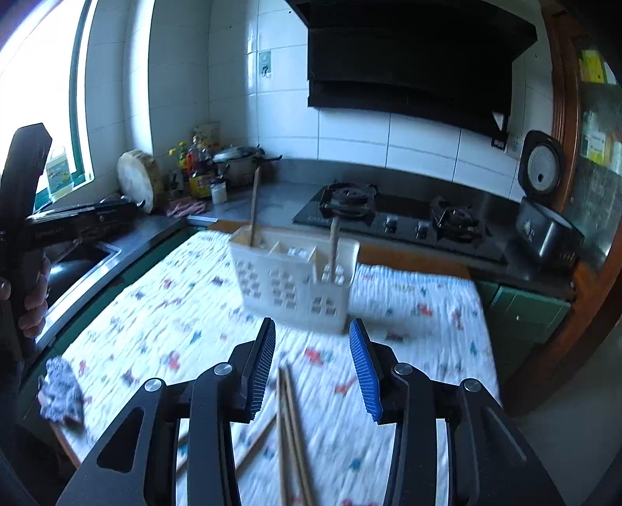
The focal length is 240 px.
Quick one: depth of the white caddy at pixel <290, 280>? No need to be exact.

34 cm

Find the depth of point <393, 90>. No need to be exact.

75 cm

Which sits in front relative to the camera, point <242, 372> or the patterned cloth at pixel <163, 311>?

Point <242, 372>

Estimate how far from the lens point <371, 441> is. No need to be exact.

23 cm

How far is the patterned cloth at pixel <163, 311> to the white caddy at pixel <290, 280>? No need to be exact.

28 cm

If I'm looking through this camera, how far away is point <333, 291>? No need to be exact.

33 cm

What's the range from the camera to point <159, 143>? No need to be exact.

86 cm

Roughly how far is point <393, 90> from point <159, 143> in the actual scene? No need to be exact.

107 cm

